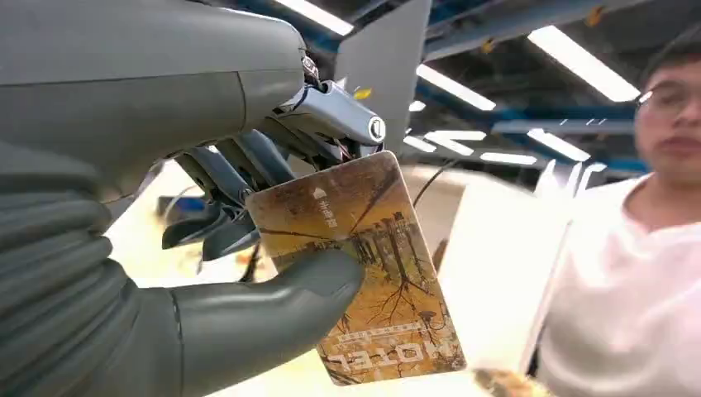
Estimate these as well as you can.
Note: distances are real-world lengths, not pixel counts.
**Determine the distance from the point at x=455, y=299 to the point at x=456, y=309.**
0.6 inches

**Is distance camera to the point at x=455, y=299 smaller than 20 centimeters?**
no

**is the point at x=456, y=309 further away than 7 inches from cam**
yes

